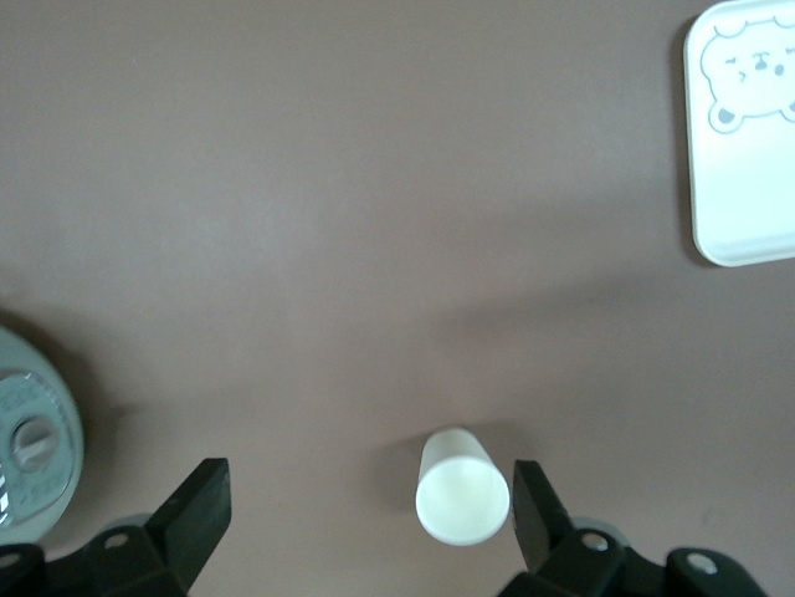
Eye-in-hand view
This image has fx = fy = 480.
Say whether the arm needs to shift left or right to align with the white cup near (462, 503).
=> right
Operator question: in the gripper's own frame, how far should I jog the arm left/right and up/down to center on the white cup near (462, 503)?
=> 6.0 cm right, 12.2 cm down
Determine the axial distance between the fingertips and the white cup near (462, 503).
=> 22.2 cm
